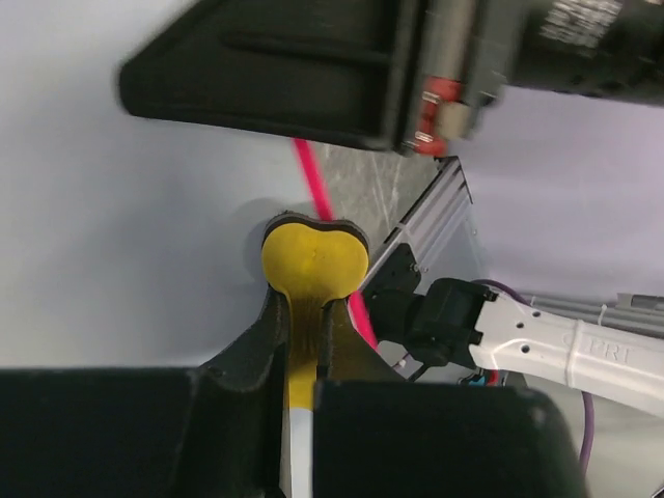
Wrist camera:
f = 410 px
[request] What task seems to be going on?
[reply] A robot gripper seems to be handling an object over a light-coloured work surface.
[request] What's the depth to the surface at (185, 133)?
[reply] 14.0 centimetres
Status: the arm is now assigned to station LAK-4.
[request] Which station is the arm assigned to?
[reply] The arm is assigned to station LAK-4.
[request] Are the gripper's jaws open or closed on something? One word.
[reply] Closed
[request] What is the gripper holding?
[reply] a yellow object with a dark rim
